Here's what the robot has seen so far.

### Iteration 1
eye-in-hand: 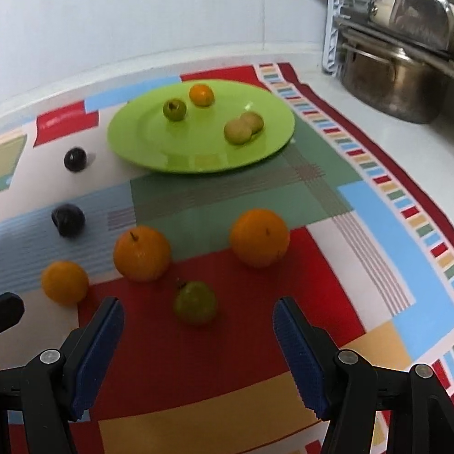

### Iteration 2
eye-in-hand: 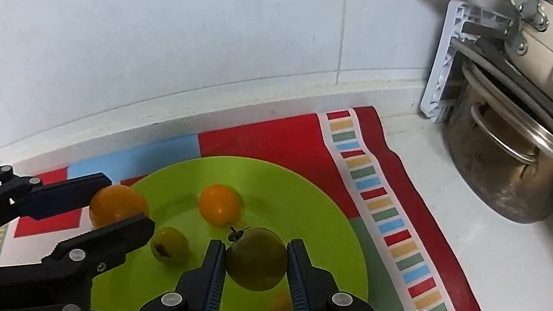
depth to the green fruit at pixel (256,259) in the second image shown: 108 millimetres
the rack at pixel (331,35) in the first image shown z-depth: 379 millimetres
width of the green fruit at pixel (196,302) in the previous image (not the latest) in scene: 27 millimetres
